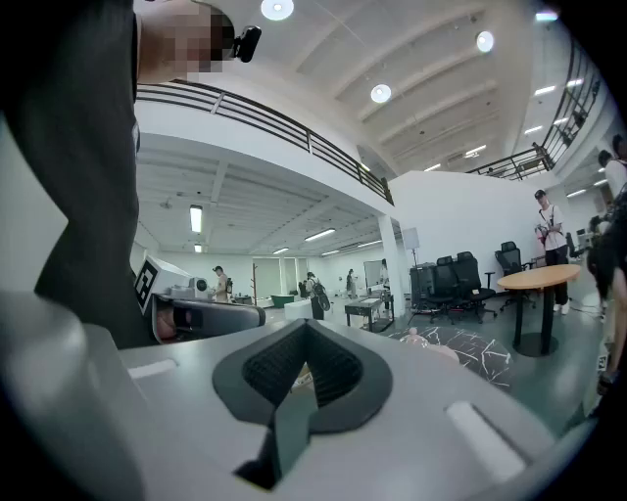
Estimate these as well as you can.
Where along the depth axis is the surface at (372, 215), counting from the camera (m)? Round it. 4.0
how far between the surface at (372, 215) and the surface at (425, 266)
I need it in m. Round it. 2.0
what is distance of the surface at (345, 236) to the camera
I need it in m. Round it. 5.7
